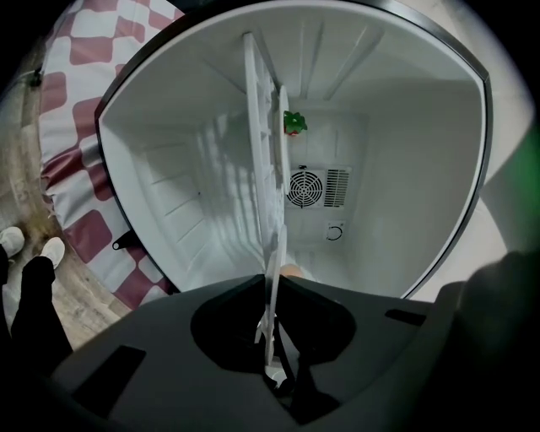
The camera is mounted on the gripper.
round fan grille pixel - column 304, row 188
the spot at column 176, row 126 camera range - 19.4 centimetres
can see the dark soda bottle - no
